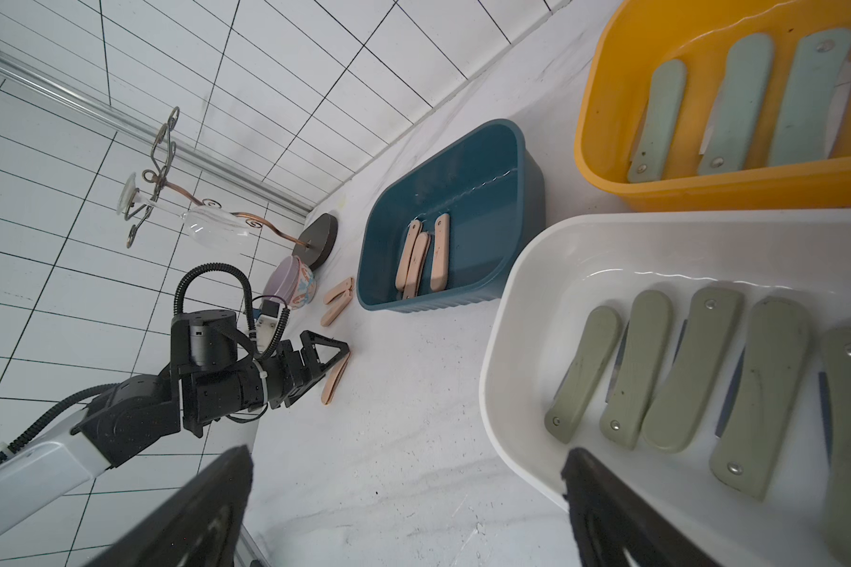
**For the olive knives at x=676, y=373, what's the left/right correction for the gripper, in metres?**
right by 0.166 metres

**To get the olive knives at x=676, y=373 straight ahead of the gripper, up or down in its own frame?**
down

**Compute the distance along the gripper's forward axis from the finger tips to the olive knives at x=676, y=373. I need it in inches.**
3.6 inches

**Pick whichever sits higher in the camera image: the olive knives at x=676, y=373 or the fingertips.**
the olive knives at x=676, y=373

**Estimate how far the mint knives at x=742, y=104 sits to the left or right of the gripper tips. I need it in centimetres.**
right by 21.8 centimetres

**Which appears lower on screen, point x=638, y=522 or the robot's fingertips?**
point x=638, y=522

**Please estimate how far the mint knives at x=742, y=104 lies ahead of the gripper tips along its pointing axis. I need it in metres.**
0.173 metres

